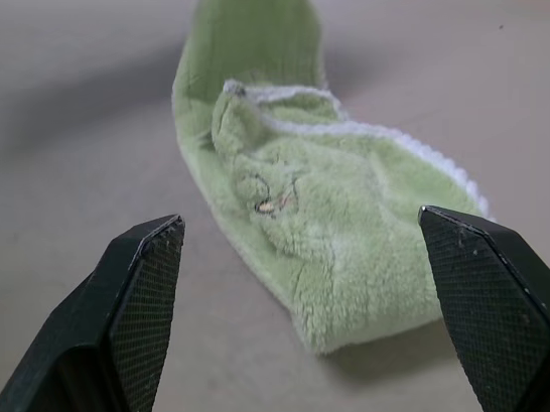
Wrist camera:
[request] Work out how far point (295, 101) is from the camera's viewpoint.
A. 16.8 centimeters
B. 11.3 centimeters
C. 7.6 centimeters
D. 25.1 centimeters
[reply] D
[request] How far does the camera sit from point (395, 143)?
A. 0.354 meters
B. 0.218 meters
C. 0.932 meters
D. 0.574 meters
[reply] B
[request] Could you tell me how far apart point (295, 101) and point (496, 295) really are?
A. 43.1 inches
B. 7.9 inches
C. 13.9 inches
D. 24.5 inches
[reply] B
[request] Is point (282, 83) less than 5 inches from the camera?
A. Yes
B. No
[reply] B
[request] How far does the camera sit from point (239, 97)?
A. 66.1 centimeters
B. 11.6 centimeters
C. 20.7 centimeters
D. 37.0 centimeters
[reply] C
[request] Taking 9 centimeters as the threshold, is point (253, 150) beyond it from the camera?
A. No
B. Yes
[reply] B
